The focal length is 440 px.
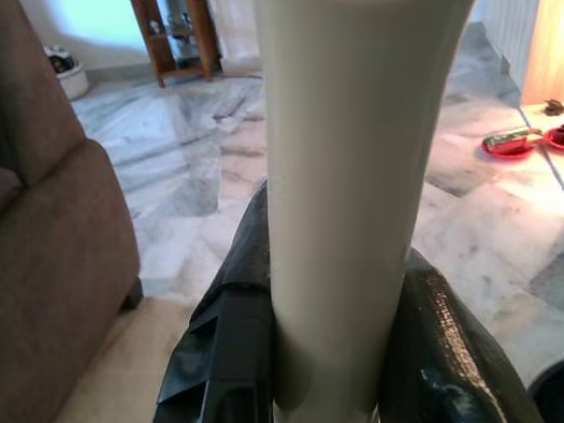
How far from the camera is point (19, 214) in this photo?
821 mm

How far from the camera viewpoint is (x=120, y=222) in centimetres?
100.6

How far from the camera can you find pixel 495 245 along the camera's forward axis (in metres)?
1.117

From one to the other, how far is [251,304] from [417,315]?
2.4cm

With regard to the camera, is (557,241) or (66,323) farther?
(557,241)

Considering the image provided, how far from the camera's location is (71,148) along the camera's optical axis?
35.76 inches

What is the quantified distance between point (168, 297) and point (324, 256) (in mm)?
1192

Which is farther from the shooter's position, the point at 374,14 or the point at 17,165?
the point at 17,165

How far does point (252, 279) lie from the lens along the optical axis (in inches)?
2.62

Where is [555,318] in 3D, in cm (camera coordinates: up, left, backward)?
(-22.8, -58.3, -89.8)

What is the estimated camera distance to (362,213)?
2.25 inches

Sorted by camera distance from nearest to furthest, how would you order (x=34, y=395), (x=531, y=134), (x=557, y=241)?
(x=34, y=395) → (x=557, y=241) → (x=531, y=134)

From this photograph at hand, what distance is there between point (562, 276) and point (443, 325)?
3.728 ft

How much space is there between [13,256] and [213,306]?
88.8 cm

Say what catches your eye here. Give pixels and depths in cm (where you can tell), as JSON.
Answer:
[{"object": "broom handle", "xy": [357, 184]}, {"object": "brown sofa", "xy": [17, 271], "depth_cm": 80.7}]

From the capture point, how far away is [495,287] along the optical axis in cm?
100.2

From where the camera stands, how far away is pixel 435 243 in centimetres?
116.5

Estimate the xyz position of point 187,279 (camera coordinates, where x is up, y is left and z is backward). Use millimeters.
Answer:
(-195, 269, -1231)
